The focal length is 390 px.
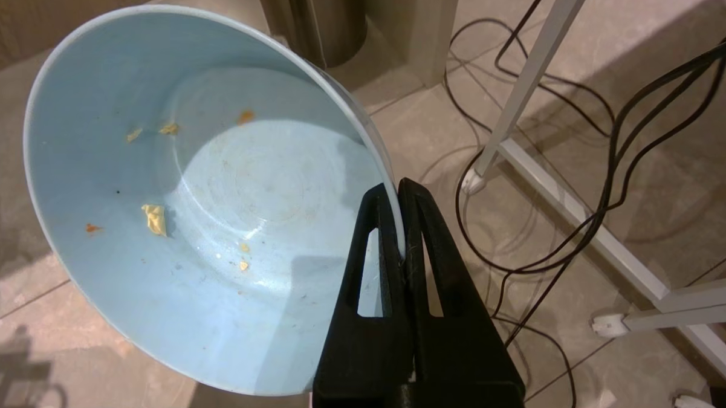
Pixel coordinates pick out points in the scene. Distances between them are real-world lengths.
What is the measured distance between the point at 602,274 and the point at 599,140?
27.7cm

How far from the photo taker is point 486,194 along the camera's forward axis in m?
0.77

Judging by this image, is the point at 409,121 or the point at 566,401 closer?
the point at 566,401

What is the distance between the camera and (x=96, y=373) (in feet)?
2.27

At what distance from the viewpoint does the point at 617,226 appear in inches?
28.87

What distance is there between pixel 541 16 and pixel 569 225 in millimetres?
524

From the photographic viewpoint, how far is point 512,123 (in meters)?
0.58

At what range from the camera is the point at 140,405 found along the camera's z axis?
26.30 inches

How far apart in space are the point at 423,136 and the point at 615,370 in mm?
551

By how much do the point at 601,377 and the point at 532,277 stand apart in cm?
19.5

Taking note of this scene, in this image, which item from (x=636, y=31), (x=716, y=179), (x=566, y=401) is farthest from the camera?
(x=636, y=31)

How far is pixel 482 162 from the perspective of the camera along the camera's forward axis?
27.48 inches

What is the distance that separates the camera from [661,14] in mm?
905

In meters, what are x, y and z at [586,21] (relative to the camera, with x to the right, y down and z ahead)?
(0.524, -0.427, 0.910)

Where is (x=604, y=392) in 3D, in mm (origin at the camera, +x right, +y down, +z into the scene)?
(407, 317, 643)

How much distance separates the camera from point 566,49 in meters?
0.88

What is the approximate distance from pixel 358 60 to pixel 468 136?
12.35 inches

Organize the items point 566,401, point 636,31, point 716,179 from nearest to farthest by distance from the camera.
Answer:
point 566,401 < point 716,179 < point 636,31

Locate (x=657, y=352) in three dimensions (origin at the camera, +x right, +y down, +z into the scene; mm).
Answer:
(515, 258, 667)

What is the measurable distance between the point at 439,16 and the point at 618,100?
17.46 inches

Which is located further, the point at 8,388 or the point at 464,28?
the point at 464,28

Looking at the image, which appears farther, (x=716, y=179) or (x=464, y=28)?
(x=464, y=28)

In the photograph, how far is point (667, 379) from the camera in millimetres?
652
